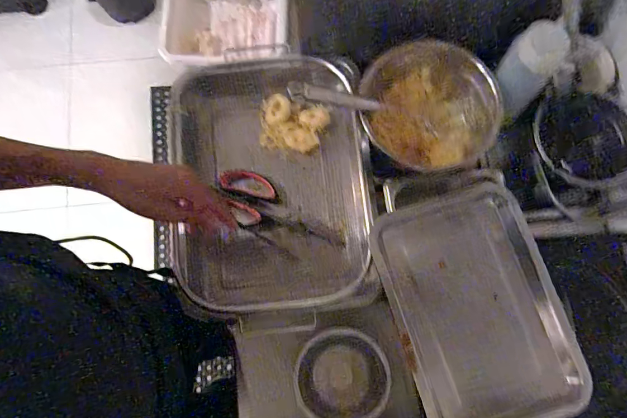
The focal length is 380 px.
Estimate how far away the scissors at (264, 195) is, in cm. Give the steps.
Opposite edges: (239, 169), (340, 247)
Actual size across the view ≈ 20.2 cm
Size in pixels = √((340 − 239)² + (247 − 169)²) = 128 px
Distance = focal length × actual size / size in pixels = 380 × 20.2 / 128 = 60.0 cm
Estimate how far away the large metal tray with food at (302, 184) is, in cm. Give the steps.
Opposite edges: (271, 57), (271, 312)
Actual size across the view ≈ 39.3 cm
Size in pixels = 312 − 57 = 255 px
Distance = focal length × actual size / size in pixels = 380 × 39.3 / 255 = 58.6 cm
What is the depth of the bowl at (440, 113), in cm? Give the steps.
Opposite edges: (359, 112), (504, 112)
Actual size across the view ≈ 22.1 cm
Size in pixels = 504 − 359 = 145 px
Distance = focal length × actual size / size in pixels = 380 × 22.1 / 145 = 57.9 cm
